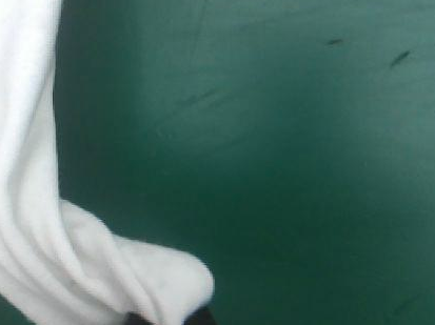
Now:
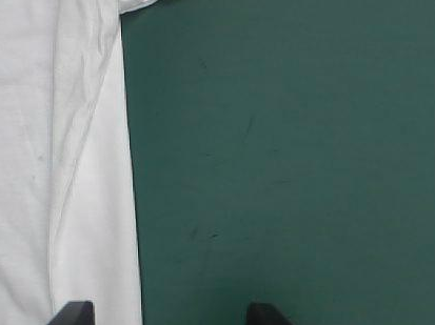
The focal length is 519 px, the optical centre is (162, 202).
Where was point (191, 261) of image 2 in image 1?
out of view
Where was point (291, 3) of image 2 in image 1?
out of view
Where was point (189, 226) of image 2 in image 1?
out of view
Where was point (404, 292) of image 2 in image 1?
out of view
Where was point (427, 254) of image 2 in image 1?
out of view
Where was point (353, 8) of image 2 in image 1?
out of view
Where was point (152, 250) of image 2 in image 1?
out of view
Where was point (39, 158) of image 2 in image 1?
out of view
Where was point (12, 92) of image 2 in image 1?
out of view
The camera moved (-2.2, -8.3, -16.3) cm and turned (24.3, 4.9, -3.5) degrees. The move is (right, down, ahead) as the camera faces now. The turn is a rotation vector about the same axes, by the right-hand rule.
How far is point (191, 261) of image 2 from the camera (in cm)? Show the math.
Match in image 1: out of view, so can't triangulate
Depth by eye ≈ 33.9 cm
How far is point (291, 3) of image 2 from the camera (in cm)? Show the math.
Match in image 1: out of view, so can't triangulate
Depth by eye ≈ 36.0 cm
